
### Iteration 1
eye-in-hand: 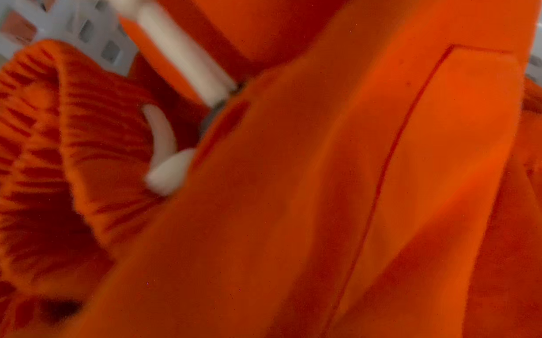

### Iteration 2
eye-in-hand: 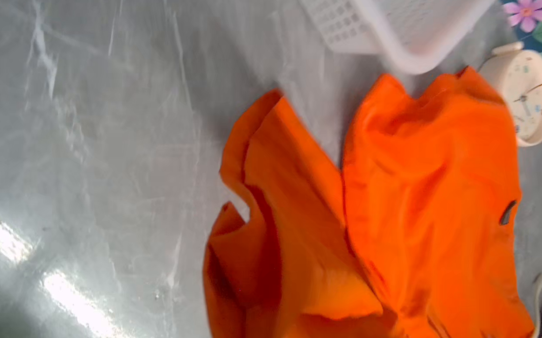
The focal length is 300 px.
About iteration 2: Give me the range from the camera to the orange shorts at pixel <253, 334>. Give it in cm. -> 8 cm
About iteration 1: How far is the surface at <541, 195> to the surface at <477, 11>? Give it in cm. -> 8 cm
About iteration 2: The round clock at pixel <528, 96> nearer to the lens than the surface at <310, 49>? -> no
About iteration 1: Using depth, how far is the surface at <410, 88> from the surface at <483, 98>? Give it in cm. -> 2 cm
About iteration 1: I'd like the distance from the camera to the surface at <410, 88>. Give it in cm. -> 7 cm
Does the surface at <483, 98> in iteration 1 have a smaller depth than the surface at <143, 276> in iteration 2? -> yes
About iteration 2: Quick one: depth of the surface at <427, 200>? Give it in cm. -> 35 cm
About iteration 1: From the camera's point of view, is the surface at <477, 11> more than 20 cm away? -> no
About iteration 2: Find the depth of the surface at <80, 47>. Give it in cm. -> 21 cm
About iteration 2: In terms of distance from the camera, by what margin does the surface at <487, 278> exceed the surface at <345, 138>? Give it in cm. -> 9 cm
